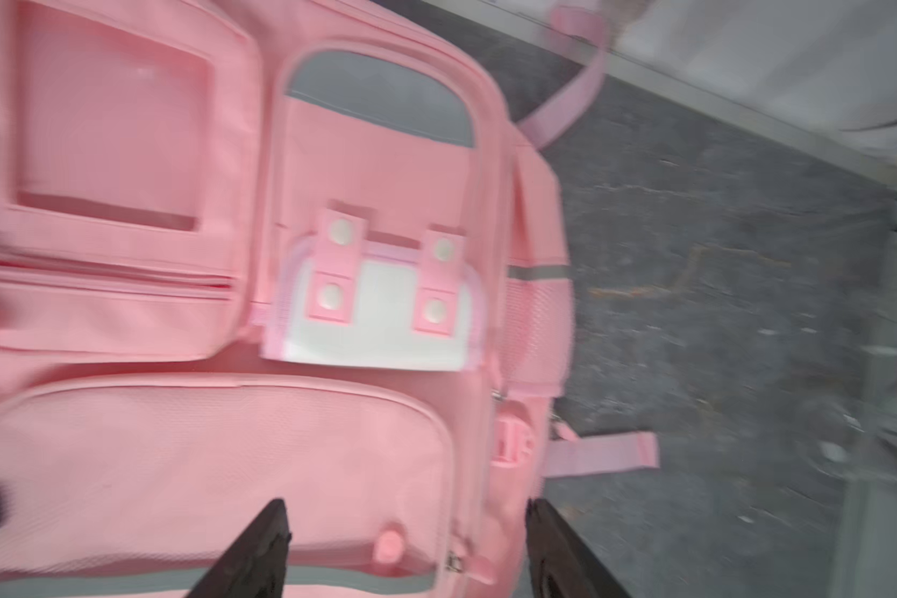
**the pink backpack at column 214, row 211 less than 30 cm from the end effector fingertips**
Yes.

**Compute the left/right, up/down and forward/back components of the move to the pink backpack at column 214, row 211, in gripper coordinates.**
9.1 cm to the left, 5.1 cm up, 11.2 cm forward.

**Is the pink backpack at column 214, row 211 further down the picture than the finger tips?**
No.

